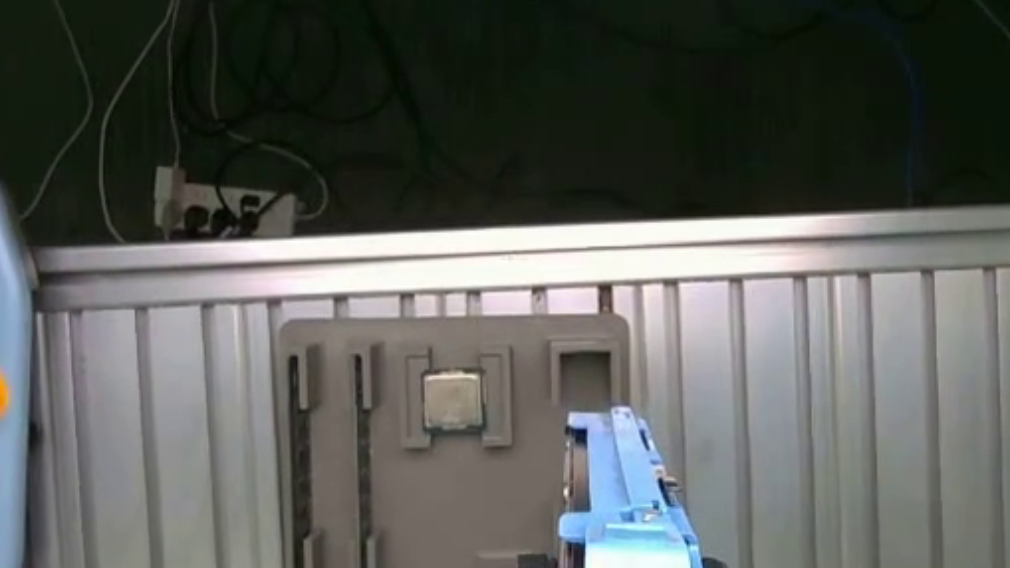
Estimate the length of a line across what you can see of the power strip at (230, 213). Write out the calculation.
Actual size ≈ 22.6 cm
Edge pixels: (153, 198), (293, 226)
Apparent size = sqrt((293 - 153)^2 + (226 - 198)^2) = 143 px
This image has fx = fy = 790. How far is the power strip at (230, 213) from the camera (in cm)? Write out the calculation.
Distance from the camera = focal length * actual size / apparent size = 790 * 22.6 / 143 = 124.9 cm
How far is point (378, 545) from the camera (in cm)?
45.2
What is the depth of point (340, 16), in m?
1.296
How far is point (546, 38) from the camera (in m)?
1.307
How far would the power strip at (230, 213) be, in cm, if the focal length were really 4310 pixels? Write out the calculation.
Distance from the camera = focal length * actual size / apparent size = 4310 * 22.6 / 143 = 681.2 cm
